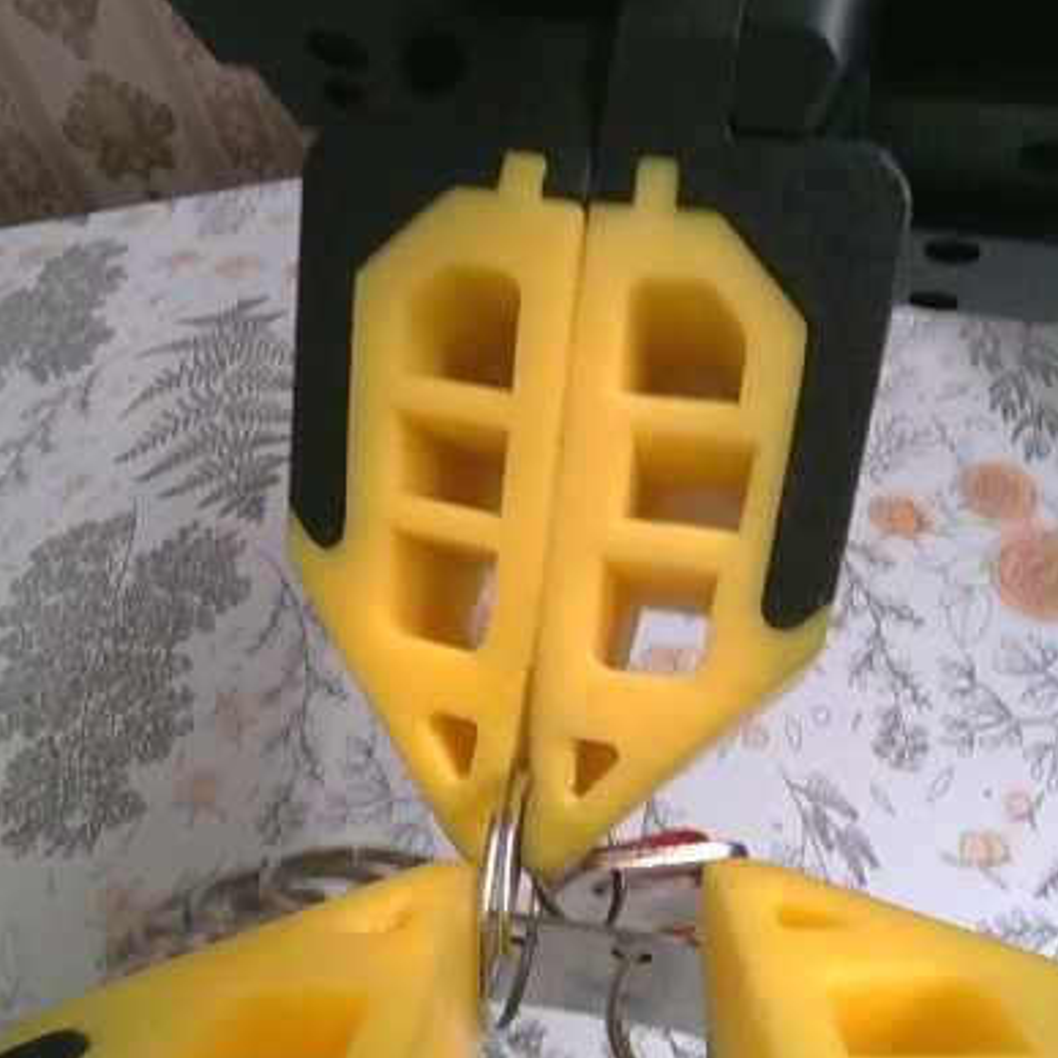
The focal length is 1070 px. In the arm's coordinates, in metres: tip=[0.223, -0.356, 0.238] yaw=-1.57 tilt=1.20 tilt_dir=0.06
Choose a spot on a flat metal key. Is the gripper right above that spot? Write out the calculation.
Flat metal key: at (576, 980)
Spot straight below the gripper: (622, 979)
Offset right in the image ~ -0.006 m
Offset up in the image ~ 0.002 m
Image right, in the arm's axes = (cos(yaw), sin(yaw)) = (cos(-1.57), sin(-1.57)) = (0.001, -1.000)
Image up, in the arm's axes = (-sin(yaw), cos(yaw)) = (1.000, 0.001)
Move = offset right * image right + offset up * image up = -0.006 * (0.001, -1.000) + 0.002 * (1.000, 0.001) = (0.002, 0.006) m
New position = tip + move = (0.223, -0.356) + (0.002, 0.006) = (0.225, -0.350) m
Distance to move = sqrt(0.002**2 + 0.006**2) = 0.006 m
Lined up (within 0.02 m)? 0.006 < 0.02, so yes
